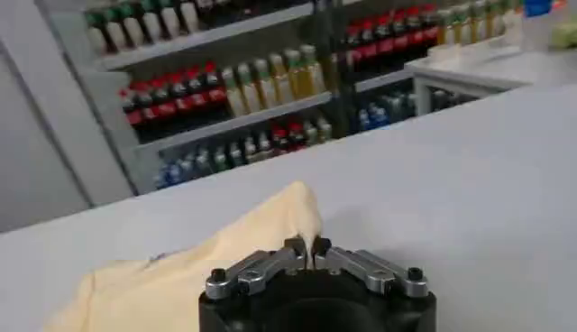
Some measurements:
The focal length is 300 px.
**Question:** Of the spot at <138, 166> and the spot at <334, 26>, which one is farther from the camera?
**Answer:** the spot at <138, 166>

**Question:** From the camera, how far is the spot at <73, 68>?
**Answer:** 1.057 m

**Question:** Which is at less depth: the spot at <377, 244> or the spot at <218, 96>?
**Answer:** the spot at <377, 244>

